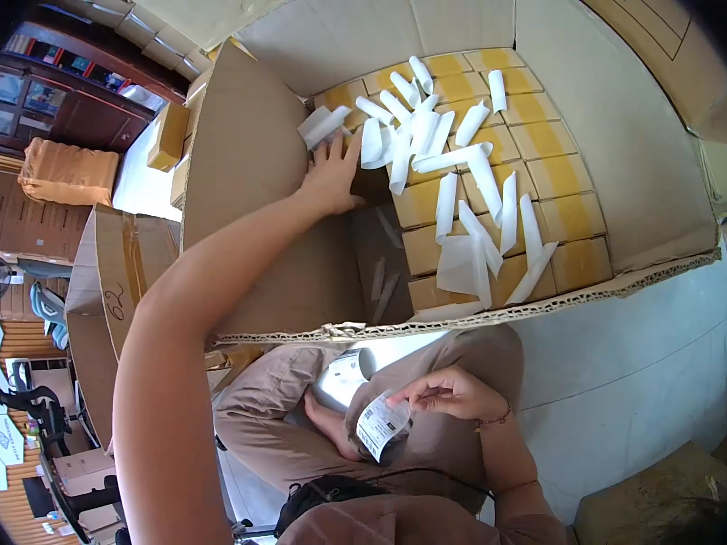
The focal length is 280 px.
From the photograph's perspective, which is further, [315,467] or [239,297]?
[315,467]

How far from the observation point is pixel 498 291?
1.046 feet

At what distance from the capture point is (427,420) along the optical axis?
42.0cm

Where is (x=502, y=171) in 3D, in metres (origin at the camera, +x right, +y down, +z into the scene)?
(0.196, -0.144, 0.341)

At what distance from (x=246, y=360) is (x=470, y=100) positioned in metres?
0.659

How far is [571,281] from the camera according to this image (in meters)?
0.297

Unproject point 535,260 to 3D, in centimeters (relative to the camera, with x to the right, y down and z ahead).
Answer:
(20.9, -1.7, 29.3)

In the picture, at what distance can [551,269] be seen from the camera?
1.019ft

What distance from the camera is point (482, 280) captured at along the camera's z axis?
0.319m

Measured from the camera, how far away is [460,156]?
347 millimetres

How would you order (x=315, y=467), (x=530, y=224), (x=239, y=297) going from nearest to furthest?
(x=239, y=297), (x=530, y=224), (x=315, y=467)

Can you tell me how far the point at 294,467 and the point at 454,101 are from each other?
745 mm

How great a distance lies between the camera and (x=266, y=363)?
22.00 inches

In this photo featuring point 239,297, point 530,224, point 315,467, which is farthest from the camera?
point 315,467

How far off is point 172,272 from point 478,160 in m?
0.371

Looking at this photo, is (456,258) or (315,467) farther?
(315,467)

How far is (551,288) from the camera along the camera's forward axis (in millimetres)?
306

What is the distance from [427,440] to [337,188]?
0.425 m

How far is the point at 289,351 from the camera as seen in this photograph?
0.566 metres

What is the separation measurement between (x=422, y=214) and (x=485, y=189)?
9.6 centimetres

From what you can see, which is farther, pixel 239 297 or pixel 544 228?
pixel 544 228

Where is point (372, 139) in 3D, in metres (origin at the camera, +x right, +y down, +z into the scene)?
(0.015, -0.201, 0.386)

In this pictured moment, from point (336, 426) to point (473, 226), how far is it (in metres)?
0.494
